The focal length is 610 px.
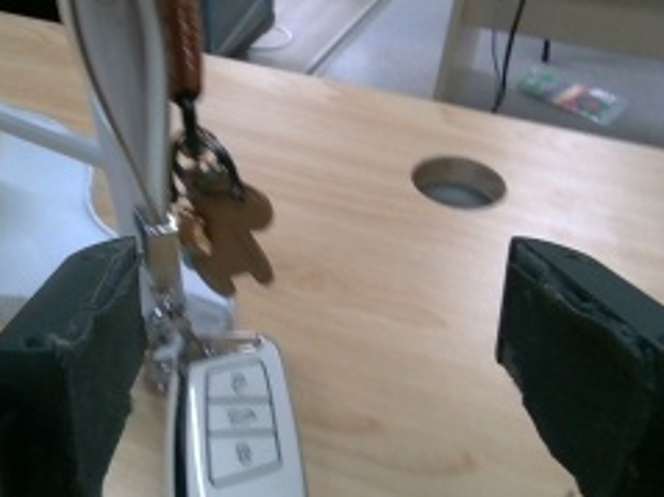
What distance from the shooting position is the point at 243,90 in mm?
394

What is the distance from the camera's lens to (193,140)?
17.6cm

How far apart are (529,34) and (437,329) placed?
132.4cm

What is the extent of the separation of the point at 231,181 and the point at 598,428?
0.13 metres

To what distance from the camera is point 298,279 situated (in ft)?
0.87

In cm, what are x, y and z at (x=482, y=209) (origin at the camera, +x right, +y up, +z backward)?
(7.5, 2.0, -31.4)

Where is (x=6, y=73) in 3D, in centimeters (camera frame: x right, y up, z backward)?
(-22.3, 12.1, -39.4)

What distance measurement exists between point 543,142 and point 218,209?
0.796 ft

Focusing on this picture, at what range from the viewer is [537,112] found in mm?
1879

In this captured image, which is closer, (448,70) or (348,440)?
(348,440)

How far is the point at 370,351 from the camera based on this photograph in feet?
0.78

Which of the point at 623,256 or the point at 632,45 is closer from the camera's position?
the point at 623,256

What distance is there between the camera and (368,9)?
2462 millimetres

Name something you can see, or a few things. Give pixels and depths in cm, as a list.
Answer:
- brown gingerbread charm [229,231]: 20.3 cm
- silver-white car key fob [243,448]: 17.1 cm

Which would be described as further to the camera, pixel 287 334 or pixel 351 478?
pixel 287 334

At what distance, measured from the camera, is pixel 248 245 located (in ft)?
0.67

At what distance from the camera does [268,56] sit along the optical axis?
2.04 m

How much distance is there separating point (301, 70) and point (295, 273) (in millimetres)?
1824
